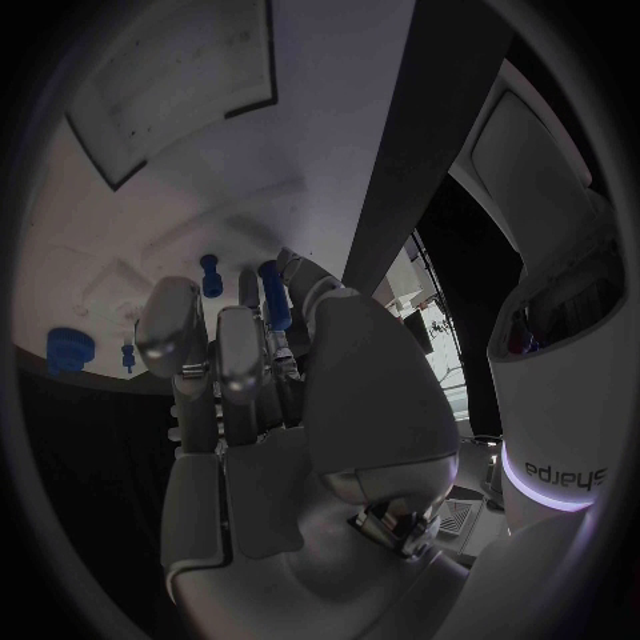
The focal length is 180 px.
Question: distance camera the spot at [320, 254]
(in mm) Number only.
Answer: 163

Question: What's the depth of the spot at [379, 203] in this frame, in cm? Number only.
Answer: 13.3

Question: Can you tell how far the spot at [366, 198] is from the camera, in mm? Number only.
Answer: 123

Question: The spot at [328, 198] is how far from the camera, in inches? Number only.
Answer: 4.4

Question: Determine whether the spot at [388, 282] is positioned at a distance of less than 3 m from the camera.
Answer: yep

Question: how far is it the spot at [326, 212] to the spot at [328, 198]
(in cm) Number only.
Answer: 1.1

